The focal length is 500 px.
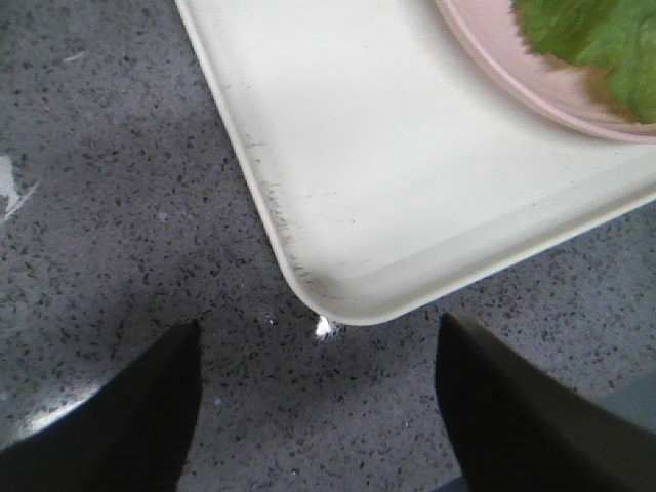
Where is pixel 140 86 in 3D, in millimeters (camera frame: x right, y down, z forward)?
(-65, -51, 189)

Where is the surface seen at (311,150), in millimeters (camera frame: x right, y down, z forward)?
(-2, -29, 200)

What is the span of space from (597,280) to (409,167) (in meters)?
0.10

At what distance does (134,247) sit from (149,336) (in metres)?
0.03

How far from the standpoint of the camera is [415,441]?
199mm

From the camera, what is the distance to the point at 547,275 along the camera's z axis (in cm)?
21.7

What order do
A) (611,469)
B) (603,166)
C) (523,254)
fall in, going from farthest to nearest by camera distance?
(603,166) → (523,254) → (611,469)

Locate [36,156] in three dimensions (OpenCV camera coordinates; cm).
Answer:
(-9.9, -2.4, 18.1)

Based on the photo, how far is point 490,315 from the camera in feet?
0.69

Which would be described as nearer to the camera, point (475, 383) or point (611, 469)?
point (611, 469)

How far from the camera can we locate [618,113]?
0.22 m

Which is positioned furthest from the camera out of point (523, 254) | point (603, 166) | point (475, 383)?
point (603, 166)

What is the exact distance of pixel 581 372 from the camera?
0.21 meters

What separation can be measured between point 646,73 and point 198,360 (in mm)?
213

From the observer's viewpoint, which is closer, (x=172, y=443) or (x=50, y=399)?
(x=172, y=443)

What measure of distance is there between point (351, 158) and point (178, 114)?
0.07m

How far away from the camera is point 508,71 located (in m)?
0.20

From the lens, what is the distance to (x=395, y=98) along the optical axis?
8.21 inches

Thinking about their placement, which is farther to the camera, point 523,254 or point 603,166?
point 603,166

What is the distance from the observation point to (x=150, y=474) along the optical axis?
0.09m

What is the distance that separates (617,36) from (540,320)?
4.74 inches

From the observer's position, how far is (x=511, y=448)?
0.08 m
